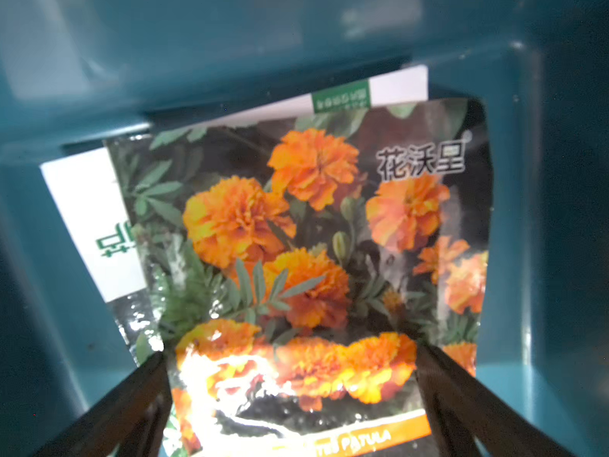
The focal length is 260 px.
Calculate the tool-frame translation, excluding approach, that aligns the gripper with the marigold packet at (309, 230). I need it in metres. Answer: 0.005 m to the right and 0.049 m up
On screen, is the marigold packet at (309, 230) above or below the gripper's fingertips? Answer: above
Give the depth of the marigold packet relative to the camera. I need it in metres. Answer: 0.083 m
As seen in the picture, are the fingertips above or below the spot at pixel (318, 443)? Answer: above
